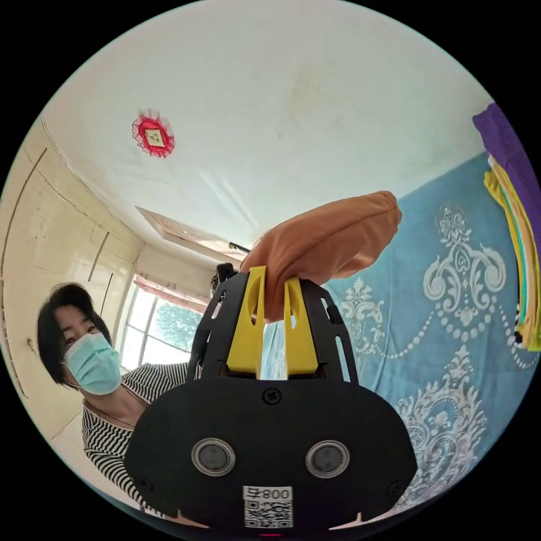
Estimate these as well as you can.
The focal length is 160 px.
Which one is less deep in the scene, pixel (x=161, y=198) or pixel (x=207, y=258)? pixel (x=161, y=198)
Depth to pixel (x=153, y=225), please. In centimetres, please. approx. 209.5 cm
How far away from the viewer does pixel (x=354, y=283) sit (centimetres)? approx. 68.3 cm
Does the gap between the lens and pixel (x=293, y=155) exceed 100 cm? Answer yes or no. no
